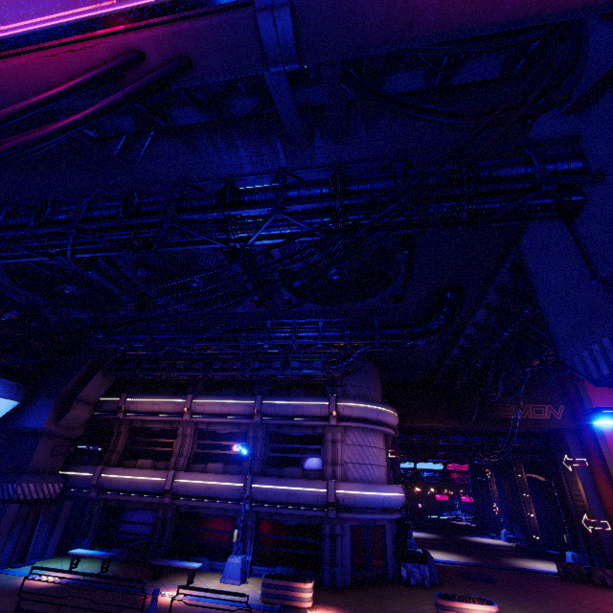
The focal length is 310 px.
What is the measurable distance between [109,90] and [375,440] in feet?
67.8

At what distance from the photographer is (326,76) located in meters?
4.45

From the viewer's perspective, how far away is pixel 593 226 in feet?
18.5

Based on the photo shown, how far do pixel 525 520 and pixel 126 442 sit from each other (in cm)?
3904

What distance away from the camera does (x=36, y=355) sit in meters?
19.2

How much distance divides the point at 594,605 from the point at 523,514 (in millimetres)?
20224

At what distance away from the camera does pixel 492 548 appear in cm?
2880

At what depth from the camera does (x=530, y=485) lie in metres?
29.6

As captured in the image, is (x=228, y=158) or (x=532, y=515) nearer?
(x=228, y=158)

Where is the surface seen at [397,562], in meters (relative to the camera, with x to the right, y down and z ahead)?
(5.25, 14.85, 17.77)

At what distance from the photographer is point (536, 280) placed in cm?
1002

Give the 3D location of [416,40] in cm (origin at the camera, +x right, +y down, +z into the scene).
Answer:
(105, -254, 293)

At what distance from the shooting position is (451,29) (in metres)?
2.83

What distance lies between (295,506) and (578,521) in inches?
874

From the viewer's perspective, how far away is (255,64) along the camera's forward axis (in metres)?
3.16

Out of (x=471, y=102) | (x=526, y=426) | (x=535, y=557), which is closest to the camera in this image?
(x=471, y=102)

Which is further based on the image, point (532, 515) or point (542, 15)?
point (532, 515)

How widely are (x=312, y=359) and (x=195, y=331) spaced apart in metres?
6.90

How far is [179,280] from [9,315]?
20.4m

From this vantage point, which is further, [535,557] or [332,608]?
[535,557]

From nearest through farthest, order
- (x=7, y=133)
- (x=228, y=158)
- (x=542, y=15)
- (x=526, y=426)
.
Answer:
1. (x=542, y=15)
2. (x=7, y=133)
3. (x=228, y=158)
4. (x=526, y=426)

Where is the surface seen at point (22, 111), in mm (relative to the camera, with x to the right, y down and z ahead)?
(-2704, -1856, 2918)

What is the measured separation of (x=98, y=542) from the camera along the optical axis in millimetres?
18578
